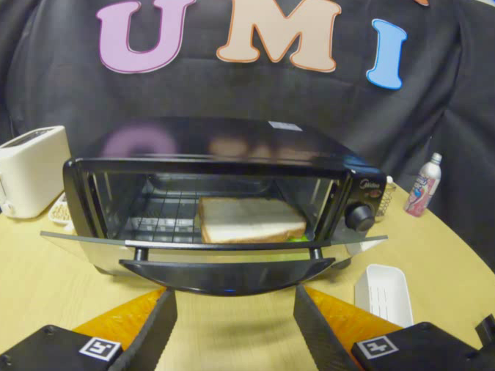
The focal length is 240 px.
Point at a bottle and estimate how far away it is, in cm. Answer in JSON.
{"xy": [423, 186], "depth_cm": 45.8}
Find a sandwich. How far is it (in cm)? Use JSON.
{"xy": [250, 219], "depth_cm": 25.0}
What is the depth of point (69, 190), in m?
0.173
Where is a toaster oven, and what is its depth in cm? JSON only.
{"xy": [217, 145], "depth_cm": 22.3}
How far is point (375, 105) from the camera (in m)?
0.645
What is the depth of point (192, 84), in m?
0.556
